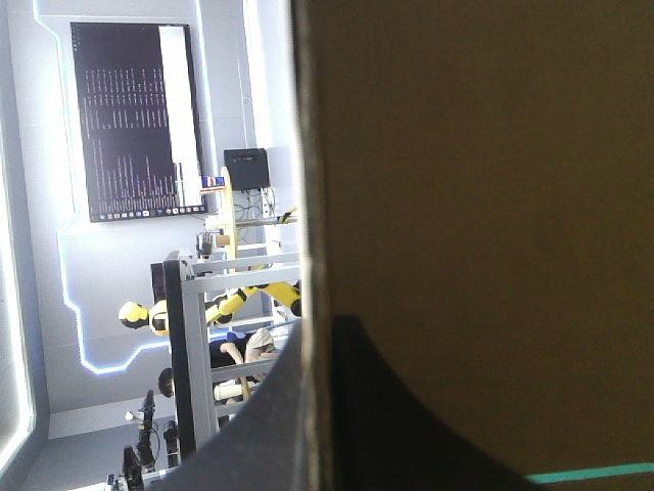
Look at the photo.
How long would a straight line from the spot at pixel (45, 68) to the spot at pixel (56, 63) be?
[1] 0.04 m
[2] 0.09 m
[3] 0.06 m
2
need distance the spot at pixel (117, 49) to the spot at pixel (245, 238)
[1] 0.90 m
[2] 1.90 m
2
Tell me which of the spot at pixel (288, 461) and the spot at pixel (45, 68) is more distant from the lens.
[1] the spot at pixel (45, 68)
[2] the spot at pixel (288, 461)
1
